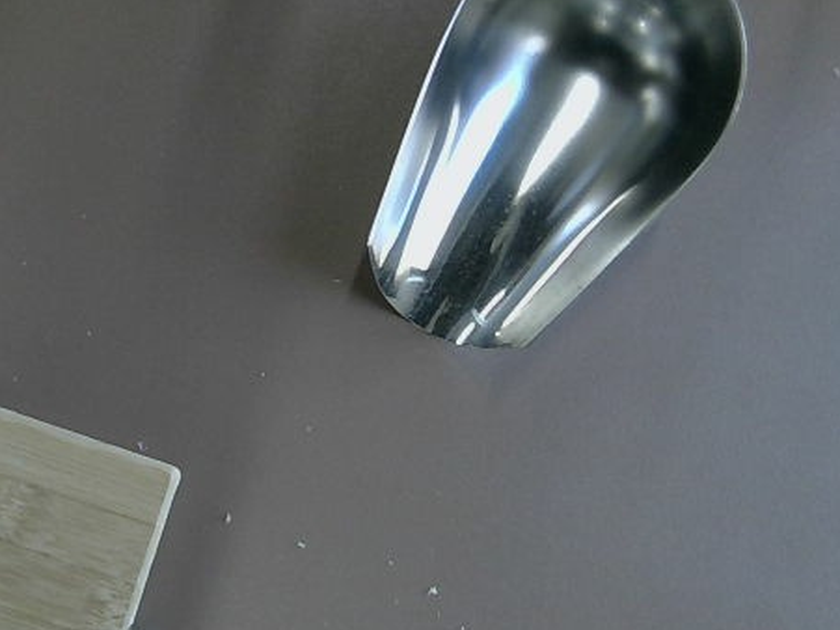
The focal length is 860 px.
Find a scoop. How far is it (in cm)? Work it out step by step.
Position in the image: (582, 88)
Endpoints: (438, 47), (675, 193)
Apparent span = √((675 - 438)² + (193 - 47)²) = 278 px
True span ≈ 9.5 cm
Distance = focal length × true span / apparent span = 860 × 9.5 / 278 = 29.4 cm
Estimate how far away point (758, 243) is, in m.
0.322
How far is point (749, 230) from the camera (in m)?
0.322
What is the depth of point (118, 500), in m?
0.309
